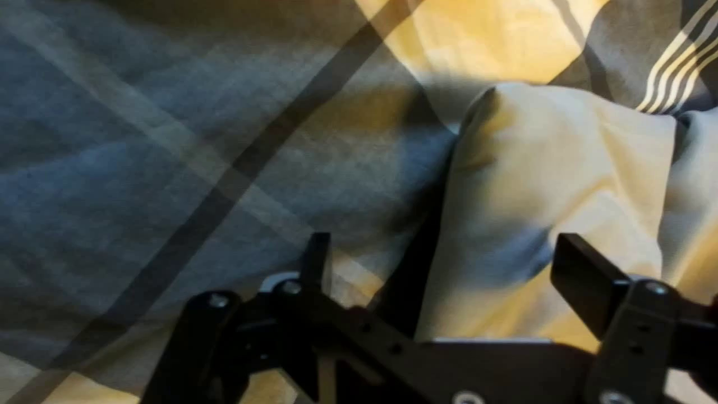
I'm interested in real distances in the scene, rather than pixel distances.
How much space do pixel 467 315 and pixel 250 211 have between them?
89 millimetres

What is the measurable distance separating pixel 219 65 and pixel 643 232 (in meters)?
0.196

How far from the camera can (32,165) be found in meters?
0.115

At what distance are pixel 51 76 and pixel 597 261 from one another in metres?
0.170

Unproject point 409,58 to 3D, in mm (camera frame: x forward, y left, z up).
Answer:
(162, -19, 57)

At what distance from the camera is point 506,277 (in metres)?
0.156

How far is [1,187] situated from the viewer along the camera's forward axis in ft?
0.372

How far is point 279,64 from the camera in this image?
0.140 meters

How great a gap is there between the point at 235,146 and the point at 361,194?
0.053 metres

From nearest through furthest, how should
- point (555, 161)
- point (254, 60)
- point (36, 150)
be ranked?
point (36, 150) → point (254, 60) → point (555, 161)

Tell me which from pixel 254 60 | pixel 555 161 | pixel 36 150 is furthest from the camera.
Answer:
pixel 555 161

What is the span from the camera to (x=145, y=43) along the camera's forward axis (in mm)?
121

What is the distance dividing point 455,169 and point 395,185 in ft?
0.088

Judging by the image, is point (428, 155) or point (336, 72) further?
point (428, 155)

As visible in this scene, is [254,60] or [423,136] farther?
[423,136]

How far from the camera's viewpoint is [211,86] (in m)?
0.132

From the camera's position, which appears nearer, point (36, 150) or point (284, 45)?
point (36, 150)

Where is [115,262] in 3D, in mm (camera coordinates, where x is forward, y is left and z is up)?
(130, 78, -19)

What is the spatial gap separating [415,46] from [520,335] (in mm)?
124

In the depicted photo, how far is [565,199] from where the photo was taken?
0.537ft

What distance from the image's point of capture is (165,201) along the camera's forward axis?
0.435 feet

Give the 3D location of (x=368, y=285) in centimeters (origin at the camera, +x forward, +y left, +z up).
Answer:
(17.6, -0.3, -3.5)

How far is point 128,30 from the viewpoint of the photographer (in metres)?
0.119
